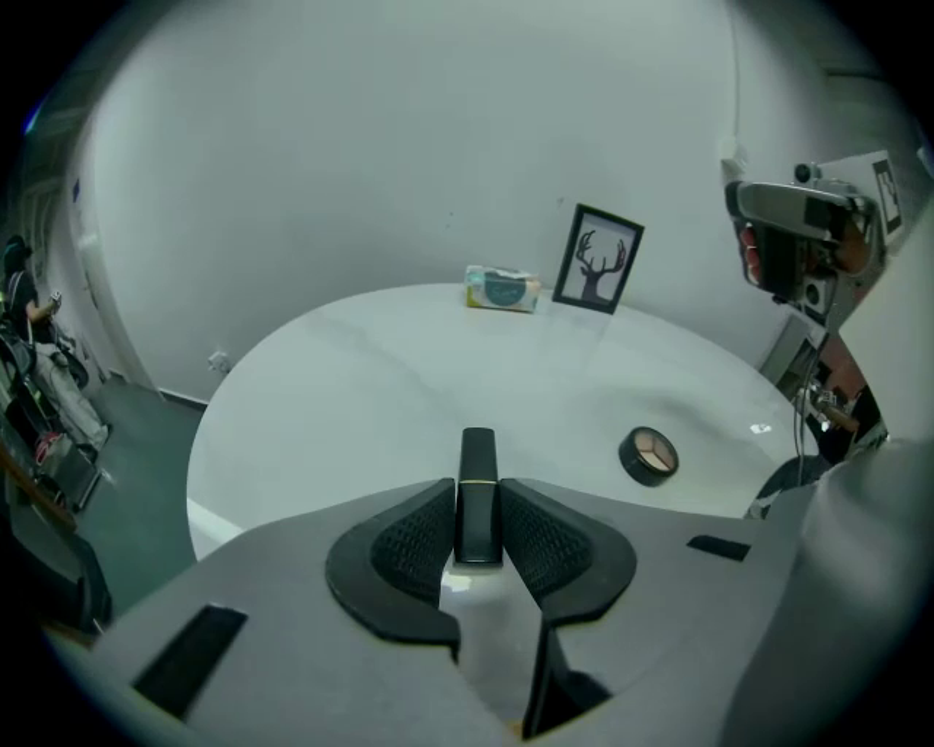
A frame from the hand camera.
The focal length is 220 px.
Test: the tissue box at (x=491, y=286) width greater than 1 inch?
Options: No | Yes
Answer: Yes
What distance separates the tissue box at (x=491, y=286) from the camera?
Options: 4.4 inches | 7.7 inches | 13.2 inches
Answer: 13.2 inches
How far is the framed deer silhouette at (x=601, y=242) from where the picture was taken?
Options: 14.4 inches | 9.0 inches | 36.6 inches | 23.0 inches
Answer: 14.4 inches
